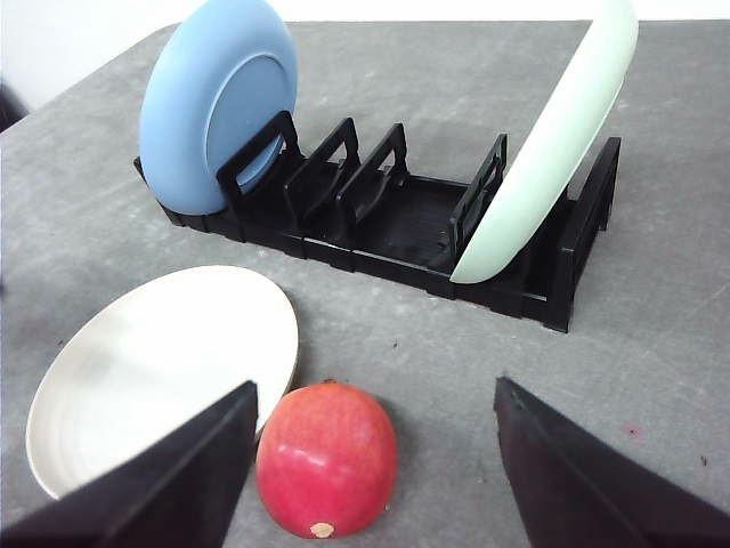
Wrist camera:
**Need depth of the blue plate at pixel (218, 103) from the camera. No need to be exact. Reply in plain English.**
The blue plate at pixel (218, 103) sits about 40 centimeters away.

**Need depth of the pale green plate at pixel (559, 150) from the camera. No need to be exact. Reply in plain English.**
The pale green plate at pixel (559, 150) sits about 25 centimeters away.

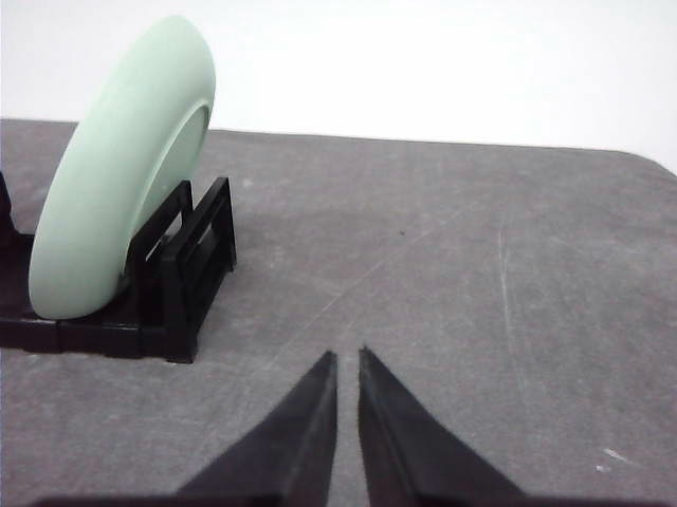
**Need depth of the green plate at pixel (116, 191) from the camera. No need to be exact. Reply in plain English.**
The green plate at pixel (116, 191) sits about 23 centimeters away.

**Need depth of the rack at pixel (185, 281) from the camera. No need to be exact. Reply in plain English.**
The rack at pixel (185, 281) sits about 29 centimeters away.

